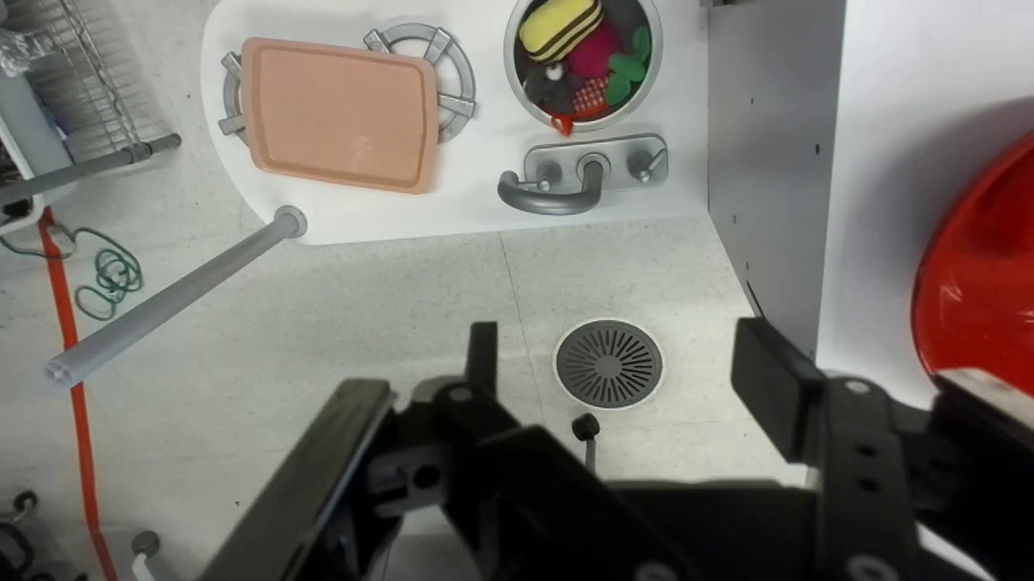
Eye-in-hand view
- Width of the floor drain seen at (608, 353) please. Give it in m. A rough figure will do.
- Probably around 0.24 metres.
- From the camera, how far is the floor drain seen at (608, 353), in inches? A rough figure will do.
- Close to 52 inches.
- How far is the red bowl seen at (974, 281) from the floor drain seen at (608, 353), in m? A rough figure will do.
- About 1.06 metres apart.
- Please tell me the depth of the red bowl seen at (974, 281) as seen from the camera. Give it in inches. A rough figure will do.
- About 10 inches.
